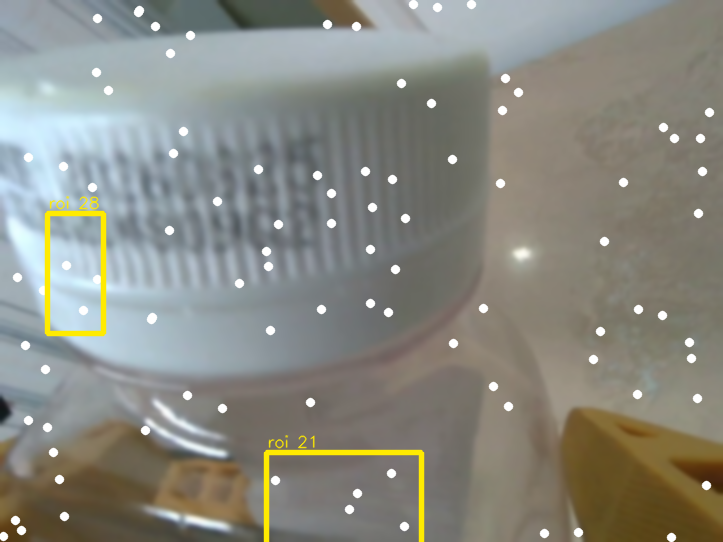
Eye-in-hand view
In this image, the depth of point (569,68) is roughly 20 inches.
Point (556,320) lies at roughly 15 inches from the camera.
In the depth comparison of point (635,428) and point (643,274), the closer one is point (635,428).
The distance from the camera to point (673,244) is 14 inches.
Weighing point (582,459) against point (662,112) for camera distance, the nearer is point (582,459).
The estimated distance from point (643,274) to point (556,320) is 3 inches.
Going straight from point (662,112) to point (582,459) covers 17 inches.
